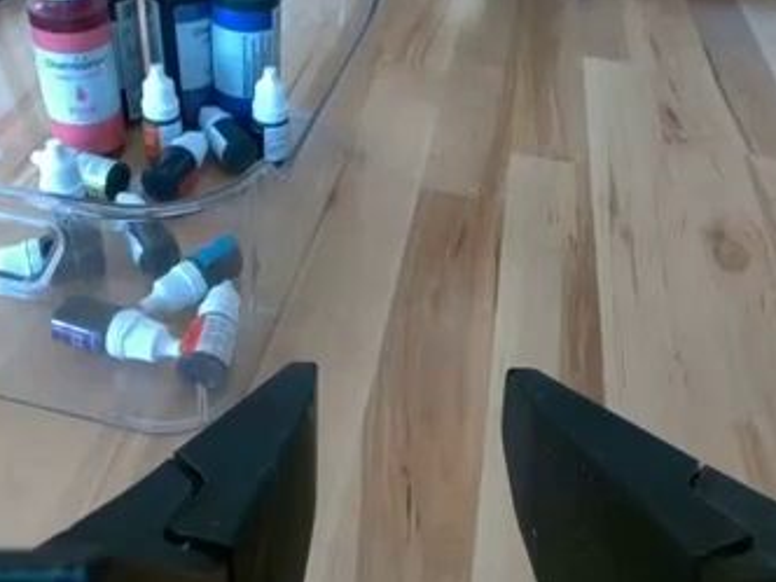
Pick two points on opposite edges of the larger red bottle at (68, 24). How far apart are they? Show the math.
True size ≈ 3.4 cm
Endpoints: (33, 31), (109, 18)
Size in pixels = √((109 − 33)² + (31 − 18)²) = 77 px
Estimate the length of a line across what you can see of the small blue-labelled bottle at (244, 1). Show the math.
True size ≈ 3.1 cm
Endpoints: (213, 1), (279, 1)
Size in pixels = 279 − 213 = 66 px
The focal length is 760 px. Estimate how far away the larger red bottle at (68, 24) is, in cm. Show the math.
Distance = focal length × true size / size in pixels = 760 × 3.4 / 77 = 33.6 cm
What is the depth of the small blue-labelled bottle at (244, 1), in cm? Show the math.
Distance = focal length × true size / size in pixels = 760 × 3.1 / 66 = 35.7 cm
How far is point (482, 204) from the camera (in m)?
0.383
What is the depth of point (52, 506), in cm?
24.0
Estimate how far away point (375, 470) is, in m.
0.259
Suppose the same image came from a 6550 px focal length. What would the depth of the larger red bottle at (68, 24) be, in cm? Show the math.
Distance = focal length × true size / size in pixels = 6550 × 3.4 / 77 = 289.2 cm
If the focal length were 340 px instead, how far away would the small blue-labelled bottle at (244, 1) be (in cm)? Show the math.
Distance = focal length × true size / size in pixels = 340 × 3.1 / 66 = 16.0 cm
